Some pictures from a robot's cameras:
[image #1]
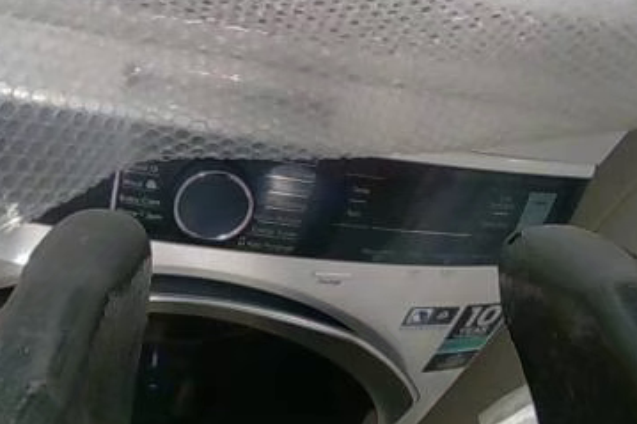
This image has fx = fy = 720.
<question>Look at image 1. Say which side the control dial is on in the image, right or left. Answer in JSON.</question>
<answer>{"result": "left"}</answer>
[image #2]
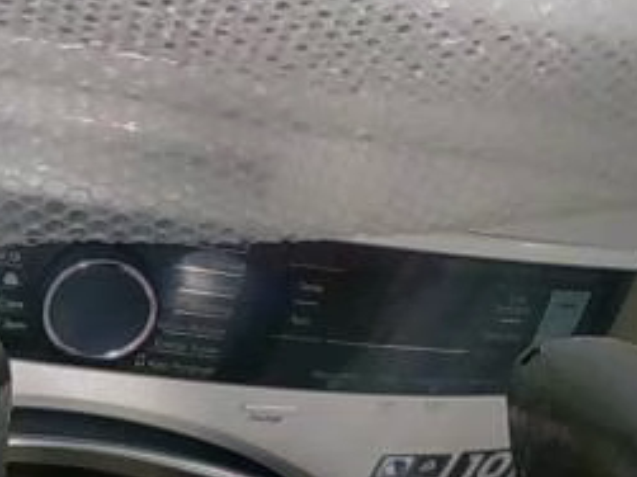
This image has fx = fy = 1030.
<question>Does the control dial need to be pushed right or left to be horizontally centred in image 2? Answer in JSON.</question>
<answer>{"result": "right"}</answer>
